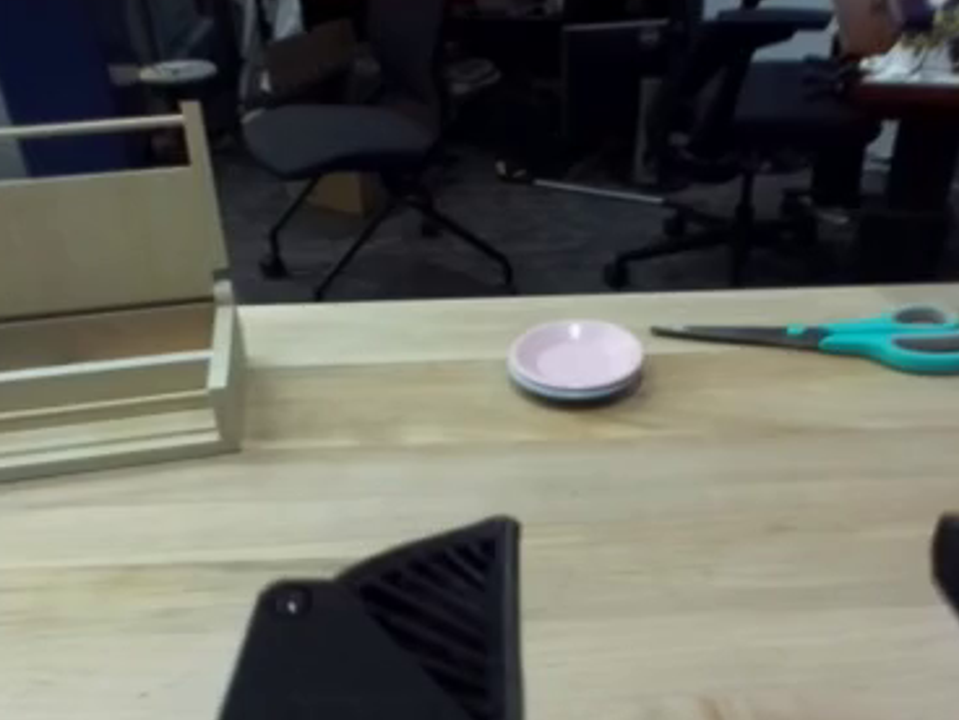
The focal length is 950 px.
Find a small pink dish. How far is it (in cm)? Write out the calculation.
Pixel: (579, 363)
Opposite edges: (509, 356), (642, 356)
Size in pixels = 642 − 509 = 133 px
Physical size ≈ 7.9 cm
Depth = focal length × physical size / size in pixels = 950 × 7.9 / 133 = 56.4 cm
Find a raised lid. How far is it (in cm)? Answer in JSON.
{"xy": [48, 243], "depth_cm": 55.3}
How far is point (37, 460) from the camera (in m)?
0.495
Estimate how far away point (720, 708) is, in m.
0.365
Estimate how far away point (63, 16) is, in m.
2.397
